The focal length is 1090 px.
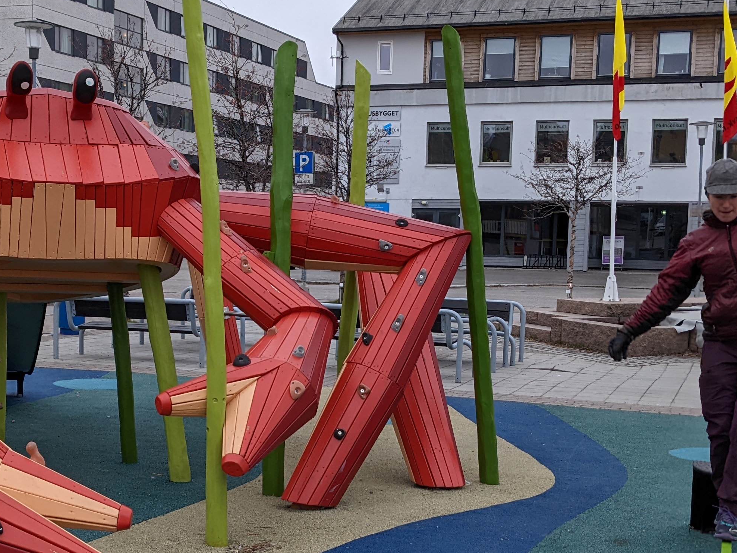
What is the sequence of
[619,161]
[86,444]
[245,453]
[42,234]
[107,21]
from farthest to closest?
[107,21], [619,161], [86,444], [42,234], [245,453]

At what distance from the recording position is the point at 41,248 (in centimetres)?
494

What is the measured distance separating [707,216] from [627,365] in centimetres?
819

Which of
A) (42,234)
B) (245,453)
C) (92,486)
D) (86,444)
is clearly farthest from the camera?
(86,444)

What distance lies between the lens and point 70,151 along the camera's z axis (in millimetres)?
5040

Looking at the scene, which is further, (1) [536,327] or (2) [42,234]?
(1) [536,327]

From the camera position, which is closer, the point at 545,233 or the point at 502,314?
the point at 502,314

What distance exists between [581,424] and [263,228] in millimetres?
4016

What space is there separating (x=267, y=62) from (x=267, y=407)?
48.5 metres

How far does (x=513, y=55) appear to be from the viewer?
36089 mm

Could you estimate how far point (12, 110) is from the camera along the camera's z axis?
16.4ft

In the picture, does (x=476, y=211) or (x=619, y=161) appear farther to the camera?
(x=619, y=161)

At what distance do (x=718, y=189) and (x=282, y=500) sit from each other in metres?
2.71

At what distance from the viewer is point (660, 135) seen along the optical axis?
35020mm

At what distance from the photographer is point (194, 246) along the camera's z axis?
510cm

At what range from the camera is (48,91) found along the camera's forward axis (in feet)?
16.9

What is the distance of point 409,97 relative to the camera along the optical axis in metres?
36.2

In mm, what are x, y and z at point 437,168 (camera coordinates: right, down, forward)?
(2196, -3503, 36262)

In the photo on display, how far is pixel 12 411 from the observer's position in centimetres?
859

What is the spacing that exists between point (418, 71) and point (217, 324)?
32.3 m

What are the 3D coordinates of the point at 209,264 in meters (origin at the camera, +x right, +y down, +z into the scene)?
(-0.68, -0.05, 4.67)

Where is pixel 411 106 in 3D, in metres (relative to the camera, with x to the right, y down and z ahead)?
(1.37, -5.54, 36.24)

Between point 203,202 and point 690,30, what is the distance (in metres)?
32.4
